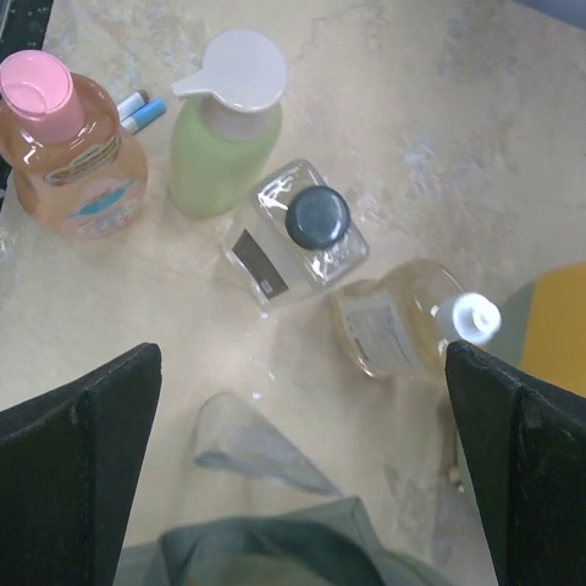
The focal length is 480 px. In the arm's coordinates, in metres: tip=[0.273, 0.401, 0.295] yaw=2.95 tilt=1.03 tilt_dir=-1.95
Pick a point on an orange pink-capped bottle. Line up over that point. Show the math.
Orange pink-capped bottle: at (79, 165)
Going straight down, the gripper lands at: (210, 351)
Gap right in the image ≈ -0.086 m
Gap up in the image ≈ 0.097 m
Image right, in the arm's axes = (cos(yaw), sin(yaw)) = (cos(2.95), sin(2.95)) = (-0.982, 0.190)
Image up, in the arm's axes = (-sin(yaw), cos(yaw)) = (-0.190, -0.982)
Move = gap right × image right + gap up × image up = -0.086 × (-0.982, 0.190) + 0.097 × (-0.190, -0.982) = (0.066, -0.112) m
Target = tip + move = (0.273, 0.401) + (0.066, -0.112) = (0.339, 0.289) m
Distance to move = √(0.066² + (-0.112)²) = 0.130 m
Lined up before moving (within 0.02 m)? 0.130 ≥ 0.02, so no
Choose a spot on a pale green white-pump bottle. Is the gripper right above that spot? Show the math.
Pale green white-pump bottle: at (228, 125)
Going straight down, the gripper lands at: (210, 351)
Gap right in the image ≈ -0.008 m (measured in the arm's xy plane; from this camera angle, the point appears right of the landing spot)
Gap up in the image ≈ 0.130 m
Image right, in the arm's axes = (cos(yaw), sin(yaw)) = (cos(2.95), sin(2.95)) = (-0.982, 0.190)
Image up, in the arm's axes = (-sin(yaw), cos(yaw)) = (-0.190, -0.982)
Move = gap right × image right + gap up × image up = -0.008 × (-0.982, 0.190) + 0.130 × (-0.190, -0.982) = (-0.017, -0.129) m
Target = tip + move = (0.273, 0.401) + (-0.017, -0.129) = (0.256, 0.272) m
Distance to move = √((-0.017)² + (-0.129)²) = 0.130 m
Lined up (within 0.02 m)? 0.130 ≥ 0.02, so no
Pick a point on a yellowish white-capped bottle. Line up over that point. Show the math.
Yellowish white-capped bottle: at (397, 322)
Going straight down, the gripper lands at: (210, 351)
Gap right in the image ≈ 0.112 m
Gap up in the image ≈ 0.019 m
Image right, in the arm's axes = (cos(yaw), sin(yaw)) = (cos(2.95), sin(2.95)) = (-0.982, 0.190)
Image up, in the arm's axes = (-sin(yaw), cos(yaw)) = (-0.190, -0.982)
Move = gap right × image right + gap up × image up = 0.112 × (-0.982, 0.190) + 0.019 × (-0.190, -0.982) = (-0.114, 0.003) m
Target = tip + move = (0.273, 0.401) + (-0.114, 0.003) = (0.159, 0.404) m
Distance to move = √((-0.114)² + 0.003²) = 0.114 m
Lined up before moving (within 0.02 m)? 0.114 ≥ 0.02, so no
